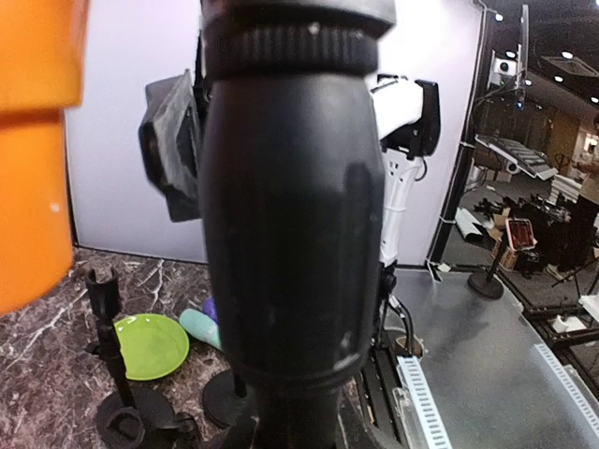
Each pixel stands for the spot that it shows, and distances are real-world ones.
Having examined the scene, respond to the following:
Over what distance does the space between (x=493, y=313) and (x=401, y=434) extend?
0.452m

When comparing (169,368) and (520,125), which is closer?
(169,368)

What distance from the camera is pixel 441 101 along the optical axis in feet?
2.178

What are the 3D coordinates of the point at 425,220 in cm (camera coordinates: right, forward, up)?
(34.9, 79.1, 1.4)

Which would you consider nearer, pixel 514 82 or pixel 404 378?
pixel 404 378

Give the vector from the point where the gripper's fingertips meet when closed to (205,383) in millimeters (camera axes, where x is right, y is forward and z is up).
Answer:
(-134, 346, -186)

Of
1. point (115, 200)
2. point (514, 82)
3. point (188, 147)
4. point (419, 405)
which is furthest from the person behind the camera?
point (115, 200)

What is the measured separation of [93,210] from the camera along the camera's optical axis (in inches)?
29.63

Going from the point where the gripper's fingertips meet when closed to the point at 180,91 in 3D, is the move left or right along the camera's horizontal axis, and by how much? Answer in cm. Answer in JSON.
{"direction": "left", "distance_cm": 4.5}

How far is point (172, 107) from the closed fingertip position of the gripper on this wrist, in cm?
10.1

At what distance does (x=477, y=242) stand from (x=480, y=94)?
9.075ft

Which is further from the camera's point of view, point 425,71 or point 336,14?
point 425,71

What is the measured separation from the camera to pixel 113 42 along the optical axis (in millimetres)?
582

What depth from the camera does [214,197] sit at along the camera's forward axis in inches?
1.76

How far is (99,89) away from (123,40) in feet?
0.426

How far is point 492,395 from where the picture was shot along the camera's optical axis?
44.0 cm

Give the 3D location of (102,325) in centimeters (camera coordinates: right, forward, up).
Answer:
(-18.8, 27.1, -10.0)

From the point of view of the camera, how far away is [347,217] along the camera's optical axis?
44mm

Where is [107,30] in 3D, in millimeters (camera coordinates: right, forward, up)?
(-431, 568, 456)

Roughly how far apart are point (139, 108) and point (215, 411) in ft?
2.108

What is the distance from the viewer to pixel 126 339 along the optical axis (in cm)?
47.7

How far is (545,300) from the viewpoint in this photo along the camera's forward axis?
2.043 meters

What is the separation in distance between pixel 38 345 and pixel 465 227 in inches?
139.76

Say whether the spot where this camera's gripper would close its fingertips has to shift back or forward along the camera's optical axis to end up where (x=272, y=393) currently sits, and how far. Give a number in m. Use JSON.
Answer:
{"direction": "back", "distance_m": 0.038}

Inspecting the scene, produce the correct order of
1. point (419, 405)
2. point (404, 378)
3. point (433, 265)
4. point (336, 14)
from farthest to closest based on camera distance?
1. point (433, 265)
2. point (404, 378)
3. point (419, 405)
4. point (336, 14)

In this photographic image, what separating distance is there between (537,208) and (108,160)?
3.776 metres

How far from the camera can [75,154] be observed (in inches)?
27.10
